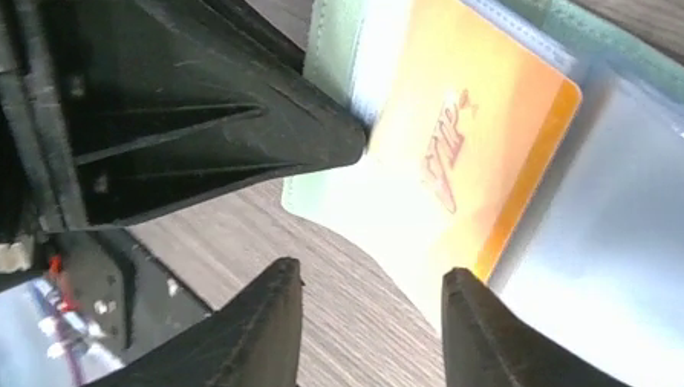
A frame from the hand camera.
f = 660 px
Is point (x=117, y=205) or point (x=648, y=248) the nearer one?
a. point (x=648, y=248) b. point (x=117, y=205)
a
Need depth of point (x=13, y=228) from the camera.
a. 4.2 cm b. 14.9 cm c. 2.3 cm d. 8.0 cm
b
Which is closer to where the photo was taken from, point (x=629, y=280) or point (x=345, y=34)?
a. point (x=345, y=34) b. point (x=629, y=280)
b
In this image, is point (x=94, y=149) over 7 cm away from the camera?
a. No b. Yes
b
